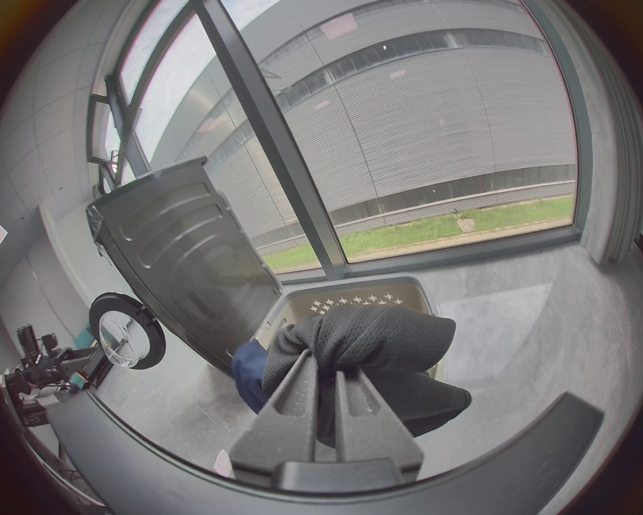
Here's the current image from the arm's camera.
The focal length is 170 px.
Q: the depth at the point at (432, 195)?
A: 68.4 centimetres
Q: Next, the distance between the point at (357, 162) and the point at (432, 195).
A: 37.1 centimetres
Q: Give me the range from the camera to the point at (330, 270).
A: 92.1 centimetres
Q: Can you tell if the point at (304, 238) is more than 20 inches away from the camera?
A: Yes
